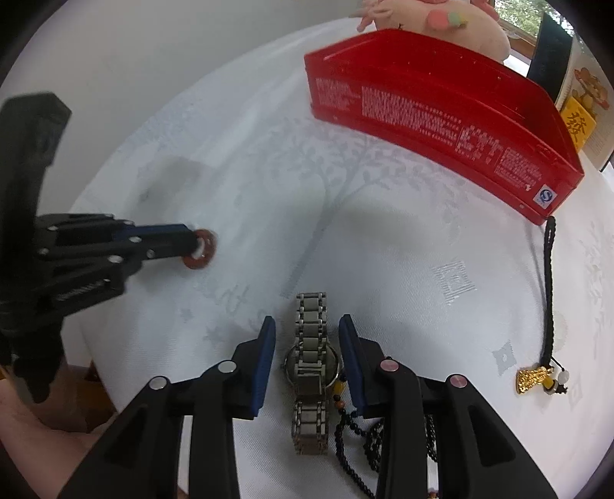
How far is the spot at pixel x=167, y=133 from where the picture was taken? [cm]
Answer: approx. 26.3 cm
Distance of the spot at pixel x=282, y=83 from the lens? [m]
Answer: approx. 0.257 m
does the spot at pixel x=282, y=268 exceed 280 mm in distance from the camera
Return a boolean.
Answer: false
